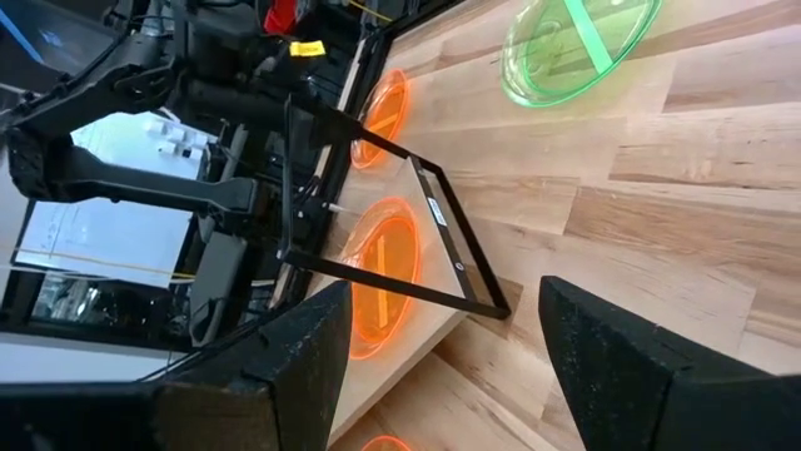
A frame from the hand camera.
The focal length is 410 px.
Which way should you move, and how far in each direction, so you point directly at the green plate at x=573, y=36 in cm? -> 13 right and 9 up
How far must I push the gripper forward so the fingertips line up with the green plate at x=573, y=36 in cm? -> 28
